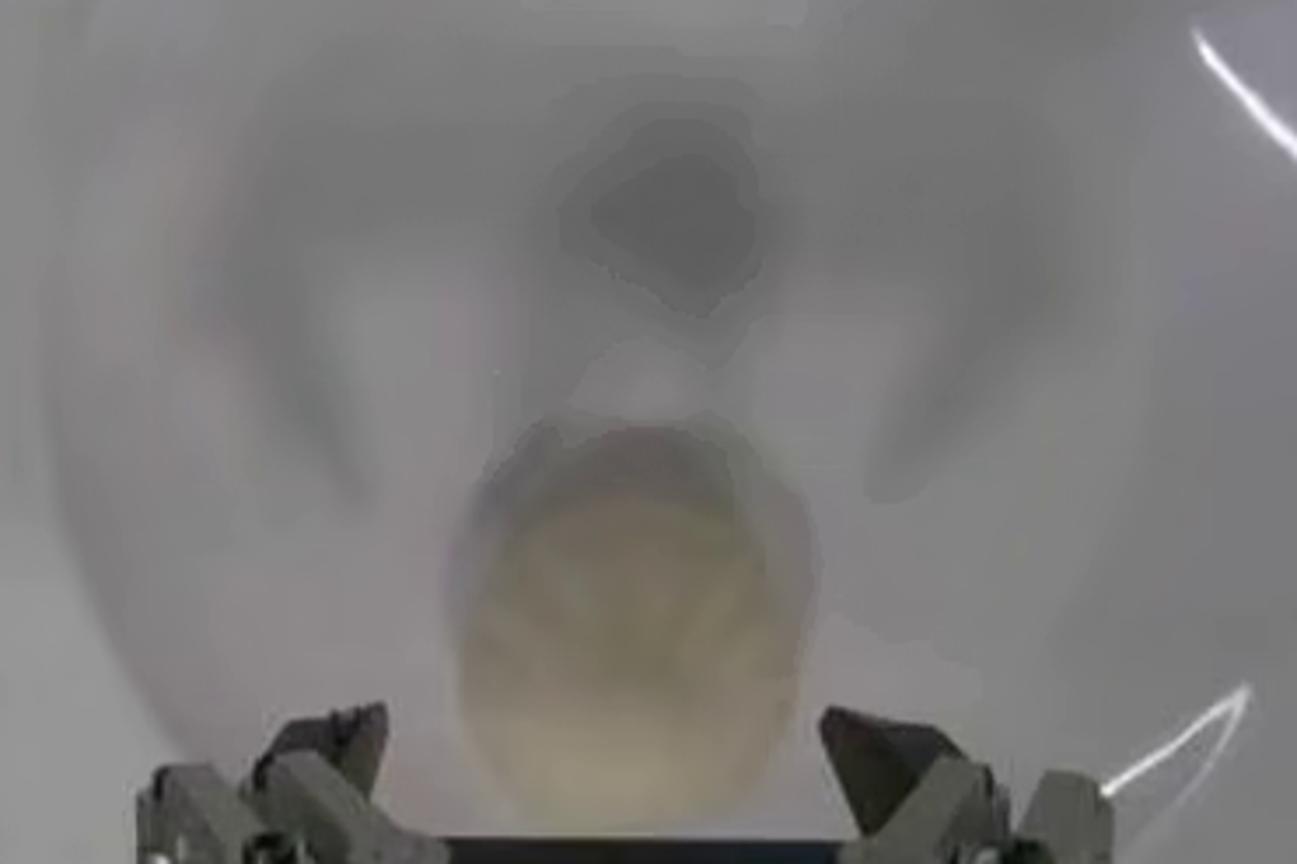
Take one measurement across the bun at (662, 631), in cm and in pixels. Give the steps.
Real size: about 8.5 cm
Opposite edges: (463, 631), (798, 631)
Size in the image = 798 - 463 = 335 px
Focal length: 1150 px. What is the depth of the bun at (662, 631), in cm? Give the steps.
Distance = focal length * real size / size in the image = 1150 * 8.5 / 335 = 29.2 cm
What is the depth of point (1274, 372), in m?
0.291
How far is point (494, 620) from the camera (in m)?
0.282
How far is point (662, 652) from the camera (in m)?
0.282
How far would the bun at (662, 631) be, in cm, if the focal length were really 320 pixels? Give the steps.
Distance = focal length * real size / size in the image = 320 * 8.5 / 335 = 8.1 cm
